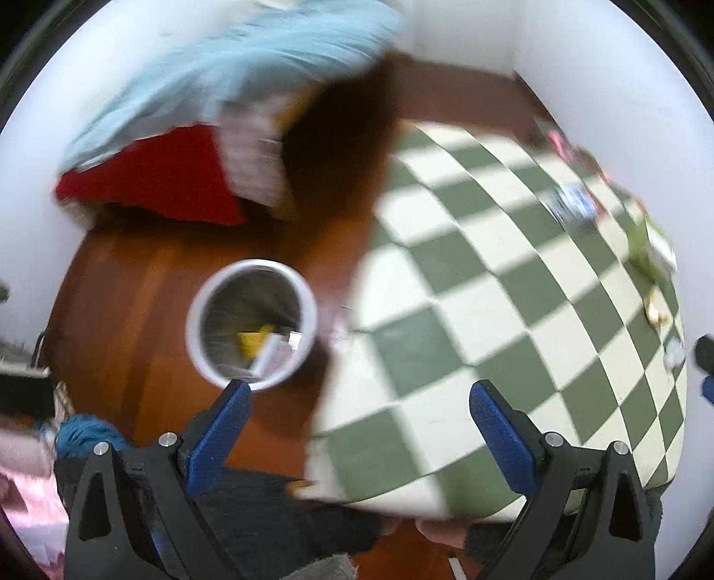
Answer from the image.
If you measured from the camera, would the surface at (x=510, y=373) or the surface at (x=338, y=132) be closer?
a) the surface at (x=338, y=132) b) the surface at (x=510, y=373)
b
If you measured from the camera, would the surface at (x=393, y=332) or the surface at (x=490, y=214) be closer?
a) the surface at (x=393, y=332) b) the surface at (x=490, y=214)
a
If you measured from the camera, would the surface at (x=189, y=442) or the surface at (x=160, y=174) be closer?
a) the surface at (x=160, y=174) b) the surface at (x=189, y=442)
b
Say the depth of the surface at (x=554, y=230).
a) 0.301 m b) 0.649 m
a
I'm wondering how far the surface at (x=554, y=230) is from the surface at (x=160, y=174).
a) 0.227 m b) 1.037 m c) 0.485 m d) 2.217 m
b
